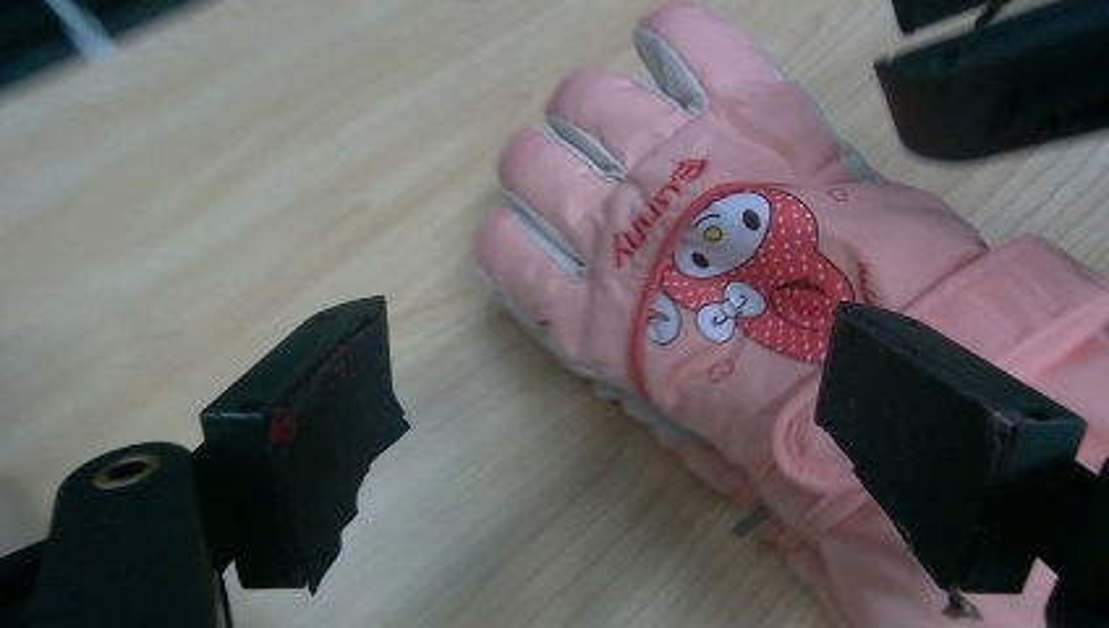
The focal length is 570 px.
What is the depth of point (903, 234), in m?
0.122
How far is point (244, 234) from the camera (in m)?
0.246
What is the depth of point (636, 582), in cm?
17.7
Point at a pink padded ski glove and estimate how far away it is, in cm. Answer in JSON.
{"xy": [699, 221], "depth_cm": 13.7}
